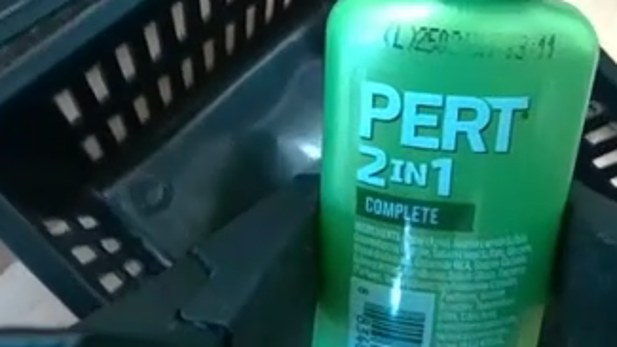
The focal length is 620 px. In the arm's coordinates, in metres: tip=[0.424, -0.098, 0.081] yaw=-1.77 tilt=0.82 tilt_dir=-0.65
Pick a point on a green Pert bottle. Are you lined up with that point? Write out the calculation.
Green Pert bottle: at (448, 156)
Spot straight below the gripper: (429, 214)
Error right in the image: about -0.012 m (measured in the arm's xy plane; from this camera angle, the point appears right of the landing spot)
Error up in the image: about 0.002 m
Image right, in the arm's axes = (cos(yaw), sin(yaw)) = (cos(-1.77), sin(-1.77)) = (-0.198, -0.980)
Image up, in the arm's axes = (-sin(yaw), cos(yaw)) = (0.980, -0.198)
Move = error right * image right + error up * image up = -0.012 * (-0.198, -0.980) + 0.002 * (0.980, -0.198) = (0.004, 0.011) m
New position = tip + move = (0.424, -0.098) + (0.004, 0.011) = (0.428, -0.087) m
Length of the move = sqrt(0.004^2 + 0.011^2) = 0.012 m
Lined up (within 0.02 m)? 0.012 < 0.02, so yes
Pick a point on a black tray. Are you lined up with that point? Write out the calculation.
Black tray: at (141, 120)
Spot straight below the gripper: (429, 214)
Error right in the image: about -0.047 m
Error up in the image: about 0.028 m
Image right, in the arm's axes = (cos(yaw), sin(yaw)) = (cos(-1.77), sin(-1.77)) = (-0.198, -0.980)
Image up, in the arm's axes = (-sin(yaw), cos(yaw)) = (0.980, -0.198)
Move = error right * image right + error up * image up = -0.047 * (-0.198, -0.980) + 0.028 * (0.980, -0.198) = (0.037, 0.041) m
New position = tip + move = (0.424, -0.098) + (0.037, 0.041) = (0.461, -0.057) m
Length of the move = sqrt(0.037^2 + 0.041^2) = 0.055 m
Lined up (within 0.02 m)? 0.055 >= 0.02, so no
